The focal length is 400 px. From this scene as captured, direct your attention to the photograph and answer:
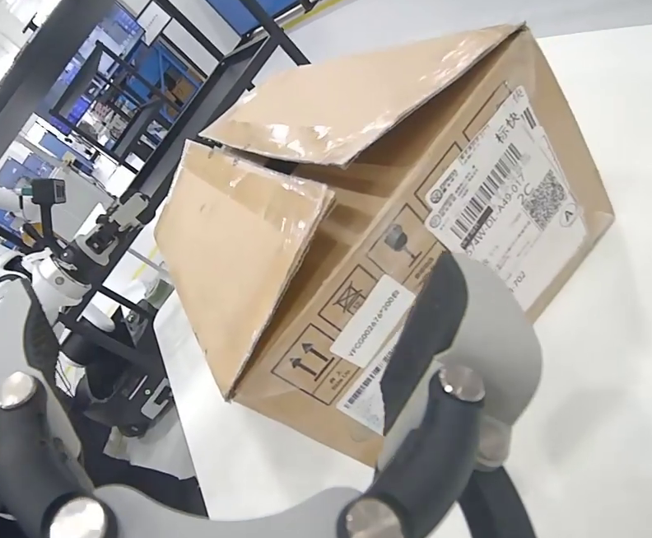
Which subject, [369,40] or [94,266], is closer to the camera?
[94,266]

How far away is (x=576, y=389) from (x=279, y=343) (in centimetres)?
18.8

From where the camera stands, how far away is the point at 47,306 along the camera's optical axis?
45.9 centimetres

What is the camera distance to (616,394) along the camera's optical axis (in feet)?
0.84

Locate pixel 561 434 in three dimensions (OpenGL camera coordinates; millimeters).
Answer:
(136, -97, -263)

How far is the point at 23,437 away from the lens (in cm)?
6.2

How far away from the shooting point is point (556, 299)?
0.993ft

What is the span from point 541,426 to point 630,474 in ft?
0.16

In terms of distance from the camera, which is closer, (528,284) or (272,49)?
(528,284)

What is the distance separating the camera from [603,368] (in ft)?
0.87

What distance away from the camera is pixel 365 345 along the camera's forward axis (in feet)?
0.75

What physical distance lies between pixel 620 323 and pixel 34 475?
12.14 inches

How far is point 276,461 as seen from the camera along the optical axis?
37.2 centimetres

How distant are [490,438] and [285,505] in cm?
31.2

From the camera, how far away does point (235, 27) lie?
383.7 centimetres

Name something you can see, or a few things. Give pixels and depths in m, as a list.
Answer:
- white shipping label [505,175]: 0.233 m
- box [266,217]: 0.236 m

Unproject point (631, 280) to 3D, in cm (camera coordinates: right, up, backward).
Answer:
(18.9, -0.8, -27.8)

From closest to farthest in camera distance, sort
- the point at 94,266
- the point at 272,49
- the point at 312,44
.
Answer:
the point at 94,266 → the point at 272,49 → the point at 312,44
